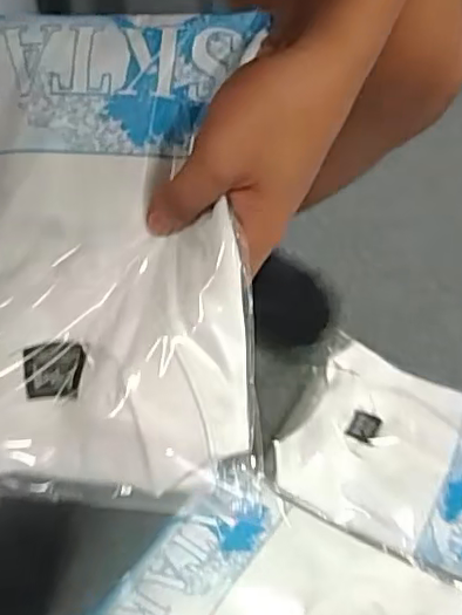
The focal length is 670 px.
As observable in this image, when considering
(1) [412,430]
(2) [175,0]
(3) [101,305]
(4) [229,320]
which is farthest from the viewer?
(2) [175,0]

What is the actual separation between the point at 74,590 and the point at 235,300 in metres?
0.533

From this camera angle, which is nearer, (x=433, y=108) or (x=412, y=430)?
(x=433, y=108)

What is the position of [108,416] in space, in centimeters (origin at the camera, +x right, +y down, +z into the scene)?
(-6.5, 5.8, 35.0)

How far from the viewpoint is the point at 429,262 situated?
1107 mm

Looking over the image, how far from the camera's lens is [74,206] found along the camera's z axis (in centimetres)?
36.8

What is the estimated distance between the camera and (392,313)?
3.447ft

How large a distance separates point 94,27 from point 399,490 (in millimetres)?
530

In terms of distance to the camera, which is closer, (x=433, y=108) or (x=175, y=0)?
(x=433, y=108)

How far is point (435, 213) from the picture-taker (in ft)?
3.832

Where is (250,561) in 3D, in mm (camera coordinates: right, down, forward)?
(16, 223, 580)

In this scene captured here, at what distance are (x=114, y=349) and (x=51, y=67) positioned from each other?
15.6 cm

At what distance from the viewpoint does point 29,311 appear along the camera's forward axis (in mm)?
377

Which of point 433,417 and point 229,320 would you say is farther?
point 433,417

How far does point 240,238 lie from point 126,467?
0.441ft

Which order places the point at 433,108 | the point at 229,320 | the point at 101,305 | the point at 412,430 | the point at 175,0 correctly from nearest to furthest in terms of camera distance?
the point at 229,320, the point at 101,305, the point at 433,108, the point at 412,430, the point at 175,0

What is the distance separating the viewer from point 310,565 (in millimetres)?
587

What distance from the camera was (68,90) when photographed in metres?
0.363

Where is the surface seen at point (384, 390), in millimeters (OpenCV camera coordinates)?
(173, 97, 780)

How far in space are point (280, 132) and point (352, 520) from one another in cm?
48.3

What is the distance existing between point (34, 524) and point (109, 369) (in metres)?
0.491

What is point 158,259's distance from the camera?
14.62 inches

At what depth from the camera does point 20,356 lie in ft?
1.242
